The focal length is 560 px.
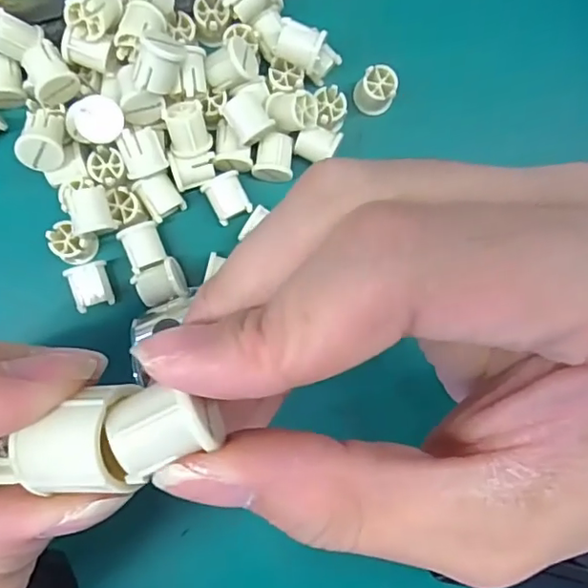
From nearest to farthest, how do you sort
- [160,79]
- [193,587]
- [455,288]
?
[455,288] < [160,79] < [193,587]

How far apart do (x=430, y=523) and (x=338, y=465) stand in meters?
0.020

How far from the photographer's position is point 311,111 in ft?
0.707

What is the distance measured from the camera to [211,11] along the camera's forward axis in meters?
0.218

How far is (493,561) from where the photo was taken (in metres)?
0.099

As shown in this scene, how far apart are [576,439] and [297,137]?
0.160 m

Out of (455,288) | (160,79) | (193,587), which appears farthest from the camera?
(193,587)

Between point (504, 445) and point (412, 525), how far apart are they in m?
0.022

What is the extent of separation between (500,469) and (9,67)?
21.8 centimetres

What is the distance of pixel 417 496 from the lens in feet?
0.321

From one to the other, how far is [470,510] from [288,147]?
160 mm

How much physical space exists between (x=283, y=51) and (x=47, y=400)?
0.161m

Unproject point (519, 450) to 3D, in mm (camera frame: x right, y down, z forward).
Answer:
(40, 27, 99)

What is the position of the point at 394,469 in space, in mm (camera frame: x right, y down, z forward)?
(18, 31, 98)

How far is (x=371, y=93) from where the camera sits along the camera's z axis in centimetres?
22.4

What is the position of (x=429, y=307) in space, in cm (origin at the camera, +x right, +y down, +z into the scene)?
(2.0, 0.2, 8.3)

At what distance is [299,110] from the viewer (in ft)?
0.695

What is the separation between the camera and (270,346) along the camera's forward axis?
8.6 cm

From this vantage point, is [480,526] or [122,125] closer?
[480,526]

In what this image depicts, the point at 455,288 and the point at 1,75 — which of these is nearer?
the point at 455,288

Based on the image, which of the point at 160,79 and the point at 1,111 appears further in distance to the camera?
the point at 1,111

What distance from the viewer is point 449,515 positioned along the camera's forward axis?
98mm

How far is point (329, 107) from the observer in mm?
221
